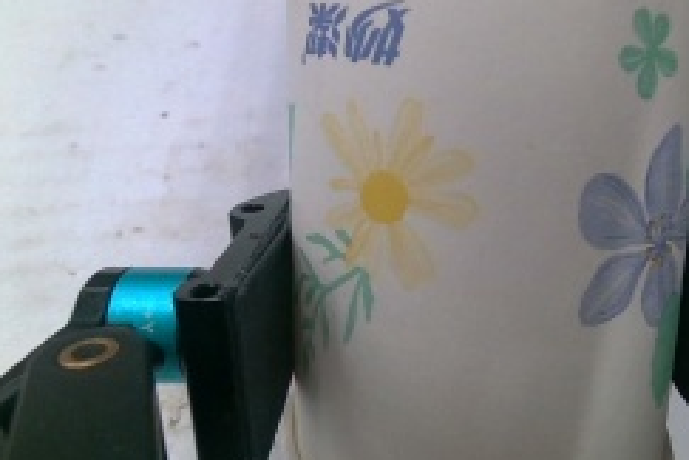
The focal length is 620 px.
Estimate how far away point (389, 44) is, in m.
0.069
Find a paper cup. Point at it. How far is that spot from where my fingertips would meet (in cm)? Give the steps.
Where the fingertips would meet: pixel (472, 267), depth ≈ 11.4 cm
Paper cup: pixel (500, 4), depth ≈ 6.5 cm
Forward = object depth - fingertip depth = 6.5 - 11.4 = -4.9 cm
Right of the fingertips ≈ -0.1 cm
Down from the fingertips ≈ -3.1 cm
Distance = sqrt(forward^2 + right^2 + down^2) = sqrt((-4.9)^2 + (-0.1)^2 + (-3.1)^2) = 5.8 cm
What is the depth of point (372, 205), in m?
0.075
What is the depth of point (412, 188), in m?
0.073
